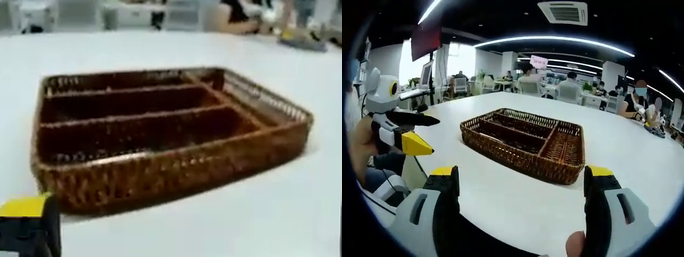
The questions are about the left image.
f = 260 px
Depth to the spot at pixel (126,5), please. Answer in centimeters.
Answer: It's roughly 241.3 centimeters from the lens.
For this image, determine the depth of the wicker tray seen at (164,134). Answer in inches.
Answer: It's about 12.8 inches away.
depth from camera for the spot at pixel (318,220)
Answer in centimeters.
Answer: Maybe 22.3 centimeters.
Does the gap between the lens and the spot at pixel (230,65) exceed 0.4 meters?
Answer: yep
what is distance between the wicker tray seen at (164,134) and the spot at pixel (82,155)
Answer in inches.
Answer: I get 4.1 inches.
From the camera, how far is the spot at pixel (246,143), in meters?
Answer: Roughly 0.272 meters from the viewpoint.
